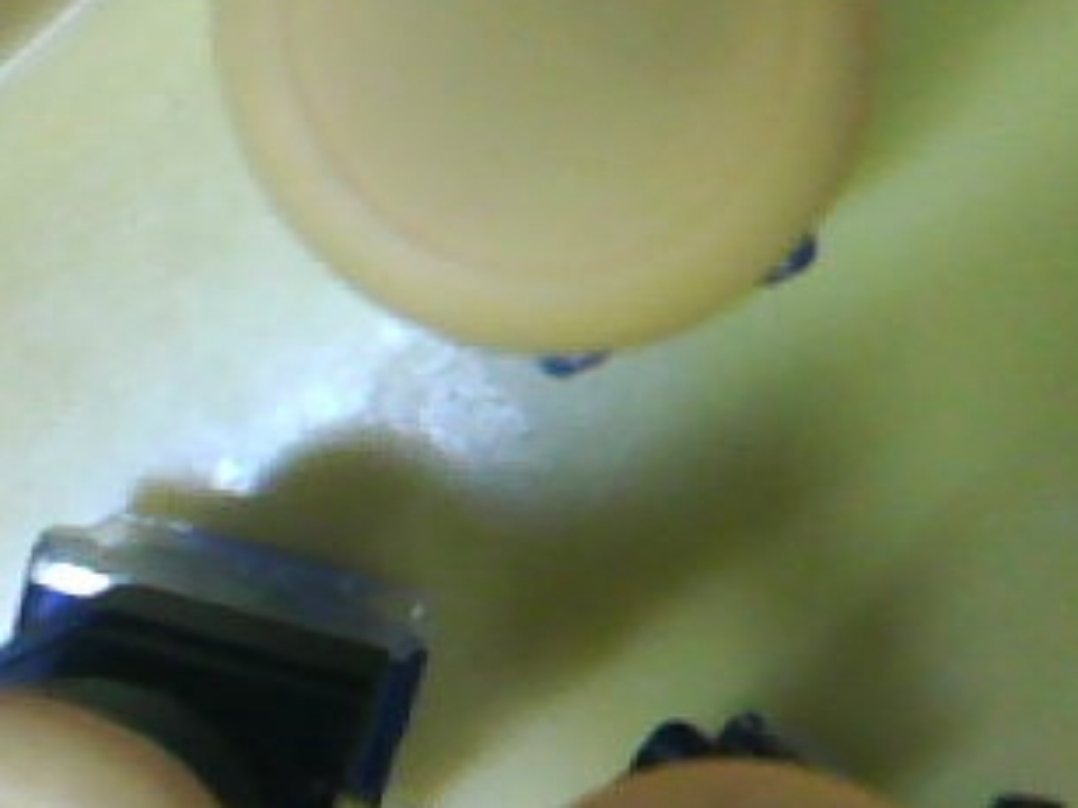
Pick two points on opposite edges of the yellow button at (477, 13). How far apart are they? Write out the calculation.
Actual size ~ 3.7 cm
Endpoints: (218, 13), (873, 13)
Size in pixels = 873 - 218 = 655 px
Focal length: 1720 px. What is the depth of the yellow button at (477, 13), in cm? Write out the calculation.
Depth = focal length * actual size / size in pixels = 1720 * 3.7 / 655 = 9.7 cm
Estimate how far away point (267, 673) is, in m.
0.147
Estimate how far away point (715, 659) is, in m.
0.178
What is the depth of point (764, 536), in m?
0.176
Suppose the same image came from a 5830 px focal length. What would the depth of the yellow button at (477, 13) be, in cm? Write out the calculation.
Depth = focal length * actual size / size in pixels = 5830 * 3.7 / 655 = 32.9 cm
